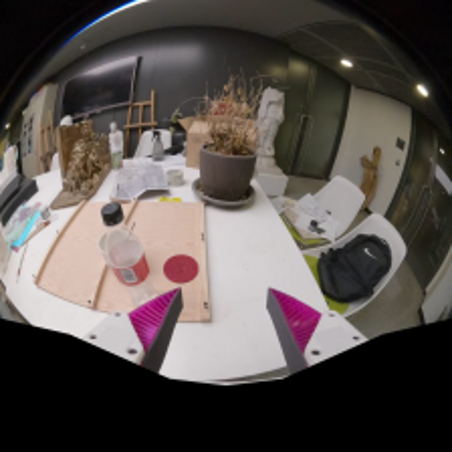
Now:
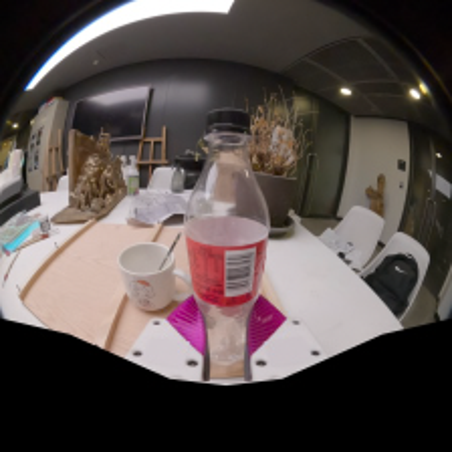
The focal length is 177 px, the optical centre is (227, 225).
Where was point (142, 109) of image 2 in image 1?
[130, 77]
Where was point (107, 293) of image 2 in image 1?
[96, 263]
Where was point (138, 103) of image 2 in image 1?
[126, 72]
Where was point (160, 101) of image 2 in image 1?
[148, 68]
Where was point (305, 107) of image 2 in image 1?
[303, 71]
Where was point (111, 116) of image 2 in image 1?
[100, 87]
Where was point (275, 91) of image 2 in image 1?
[270, 54]
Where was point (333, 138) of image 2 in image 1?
[331, 103]
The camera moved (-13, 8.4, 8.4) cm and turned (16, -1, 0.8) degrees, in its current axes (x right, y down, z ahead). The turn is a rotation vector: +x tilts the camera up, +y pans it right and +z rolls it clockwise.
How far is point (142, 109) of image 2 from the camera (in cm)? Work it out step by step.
In image 1: (130, 77)
Lens distortion: too large to triangulate
Estimated depth: about 188.0 cm
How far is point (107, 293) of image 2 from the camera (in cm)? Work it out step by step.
In image 1: (96, 263)
Lens distortion: too large to triangulate
Estimated depth: about 25.0 cm
